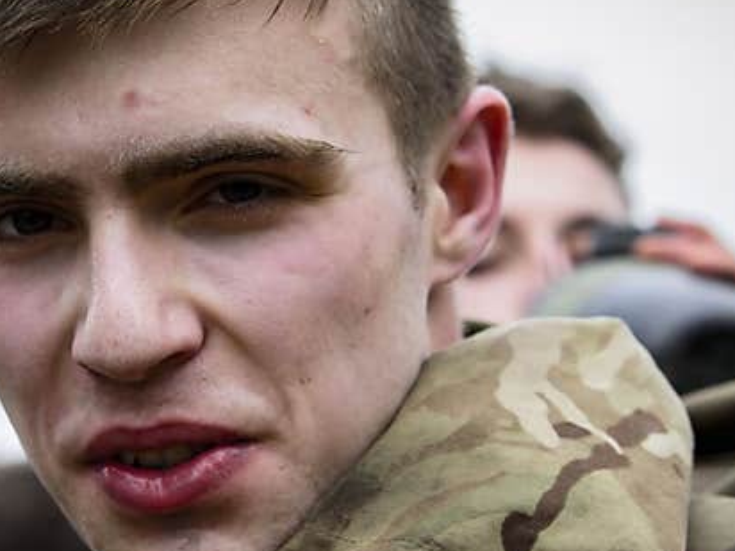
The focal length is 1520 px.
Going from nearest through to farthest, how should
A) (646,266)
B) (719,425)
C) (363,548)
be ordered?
(363,548)
(719,425)
(646,266)

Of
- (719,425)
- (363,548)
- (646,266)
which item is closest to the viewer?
(363,548)

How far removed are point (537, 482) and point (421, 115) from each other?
1.64ft

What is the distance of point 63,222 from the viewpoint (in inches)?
67.1

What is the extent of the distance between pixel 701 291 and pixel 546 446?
4.01ft

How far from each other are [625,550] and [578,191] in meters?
1.88

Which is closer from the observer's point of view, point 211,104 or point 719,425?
point 211,104

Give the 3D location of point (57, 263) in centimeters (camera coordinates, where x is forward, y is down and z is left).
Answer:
(170, -2, 35)

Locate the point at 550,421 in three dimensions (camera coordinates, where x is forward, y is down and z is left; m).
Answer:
(1.64, 0.16, -0.19)

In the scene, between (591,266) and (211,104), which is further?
(591,266)

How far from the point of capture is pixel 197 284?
1.62 m

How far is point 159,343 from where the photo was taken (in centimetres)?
158

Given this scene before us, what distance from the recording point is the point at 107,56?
166 centimetres

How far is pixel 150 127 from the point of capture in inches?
63.7

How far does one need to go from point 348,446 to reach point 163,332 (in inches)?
10.2

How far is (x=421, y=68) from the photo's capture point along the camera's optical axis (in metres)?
1.86

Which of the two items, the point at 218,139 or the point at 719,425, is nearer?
the point at 218,139

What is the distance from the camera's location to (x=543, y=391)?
1.69 m

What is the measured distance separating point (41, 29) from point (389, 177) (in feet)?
1.38

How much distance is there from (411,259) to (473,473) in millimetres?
296

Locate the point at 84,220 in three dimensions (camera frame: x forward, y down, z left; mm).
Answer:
(1668, -62, 311)

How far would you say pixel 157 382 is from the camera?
5.34 ft

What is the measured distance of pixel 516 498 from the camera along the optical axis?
61.3 inches
